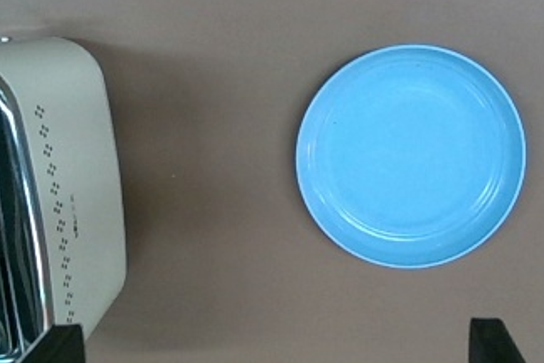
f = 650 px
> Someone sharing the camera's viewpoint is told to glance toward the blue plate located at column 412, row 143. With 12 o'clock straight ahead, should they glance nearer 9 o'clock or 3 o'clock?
3 o'clock
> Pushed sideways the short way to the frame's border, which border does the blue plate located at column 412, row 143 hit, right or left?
right
